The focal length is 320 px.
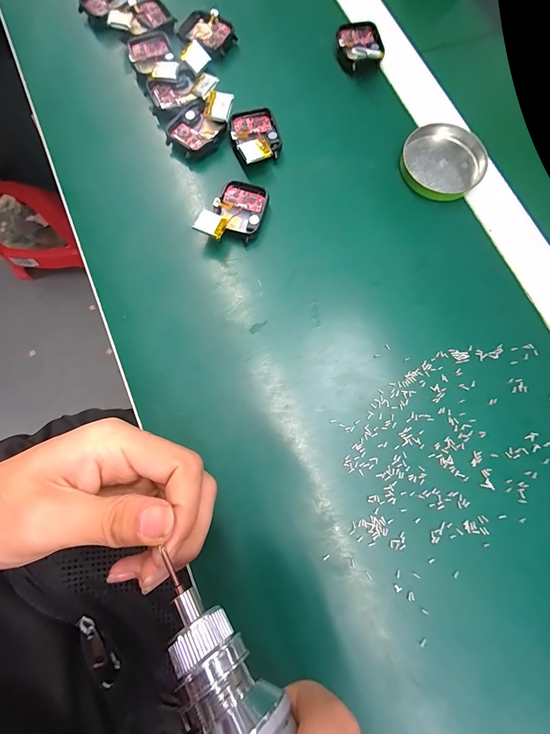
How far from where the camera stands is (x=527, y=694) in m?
0.19

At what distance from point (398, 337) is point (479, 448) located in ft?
0.30

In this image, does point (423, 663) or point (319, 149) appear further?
point (319, 149)

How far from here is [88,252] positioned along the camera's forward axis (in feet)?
0.81

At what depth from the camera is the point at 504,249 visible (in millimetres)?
249

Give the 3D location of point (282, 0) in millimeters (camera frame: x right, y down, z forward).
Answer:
(8, -350, 304)

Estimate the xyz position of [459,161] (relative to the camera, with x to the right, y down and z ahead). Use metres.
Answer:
(0.155, -0.172, 0.266)

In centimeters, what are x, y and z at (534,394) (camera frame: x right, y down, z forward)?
(18.2, 1.9, 22.3)

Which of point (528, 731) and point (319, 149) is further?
point (319, 149)

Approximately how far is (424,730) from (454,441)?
16.5cm

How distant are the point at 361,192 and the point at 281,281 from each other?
0.10 metres

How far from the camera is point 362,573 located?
19.8 cm

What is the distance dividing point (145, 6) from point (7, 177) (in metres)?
0.48

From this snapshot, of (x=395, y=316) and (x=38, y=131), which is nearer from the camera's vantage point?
(x=395, y=316)

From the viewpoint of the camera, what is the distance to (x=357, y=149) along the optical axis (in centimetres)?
27.5

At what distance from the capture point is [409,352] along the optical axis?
0.751 ft

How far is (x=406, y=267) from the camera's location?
24.7 centimetres

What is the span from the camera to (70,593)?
0.23 meters

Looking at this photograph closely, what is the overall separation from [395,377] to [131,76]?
0.35 metres

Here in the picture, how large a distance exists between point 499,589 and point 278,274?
257 mm

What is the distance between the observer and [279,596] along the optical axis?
19.2cm
